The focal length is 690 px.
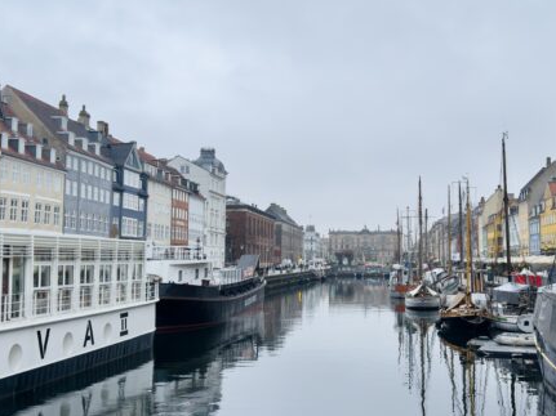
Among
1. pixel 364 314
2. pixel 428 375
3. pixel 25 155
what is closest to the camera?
pixel 428 375

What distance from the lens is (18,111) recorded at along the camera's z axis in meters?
65.1

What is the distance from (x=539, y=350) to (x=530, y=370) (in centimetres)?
419

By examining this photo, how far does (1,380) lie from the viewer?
81.5 ft

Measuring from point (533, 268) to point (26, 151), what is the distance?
53.8 metres

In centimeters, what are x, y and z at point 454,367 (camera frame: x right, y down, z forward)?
(903, 817, 3476)

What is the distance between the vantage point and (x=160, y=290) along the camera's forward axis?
160 feet

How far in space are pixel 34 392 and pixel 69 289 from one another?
584cm

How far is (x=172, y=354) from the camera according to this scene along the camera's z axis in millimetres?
40472

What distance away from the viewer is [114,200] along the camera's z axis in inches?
3015

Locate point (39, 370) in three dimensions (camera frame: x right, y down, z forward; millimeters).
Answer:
(-9081, 6223, 27628)

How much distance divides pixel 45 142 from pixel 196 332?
2475cm

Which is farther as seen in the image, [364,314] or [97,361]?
[364,314]

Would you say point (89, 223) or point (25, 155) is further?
point (89, 223)

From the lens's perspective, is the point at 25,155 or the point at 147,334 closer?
the point at 147,334

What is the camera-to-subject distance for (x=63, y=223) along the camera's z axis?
65406 mm

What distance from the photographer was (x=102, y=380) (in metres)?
30.8

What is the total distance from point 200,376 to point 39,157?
116 feet

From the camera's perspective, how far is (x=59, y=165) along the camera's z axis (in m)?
64.3

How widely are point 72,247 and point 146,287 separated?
1011cm

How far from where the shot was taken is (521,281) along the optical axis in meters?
61.1

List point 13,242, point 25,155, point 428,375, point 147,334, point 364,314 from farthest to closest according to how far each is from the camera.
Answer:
point 364,314 → point 25,155 → point 147,334 → point 428,375 → point 13,242

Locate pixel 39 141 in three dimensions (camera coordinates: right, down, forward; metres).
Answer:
(-21.28, -6.05, 64.23)
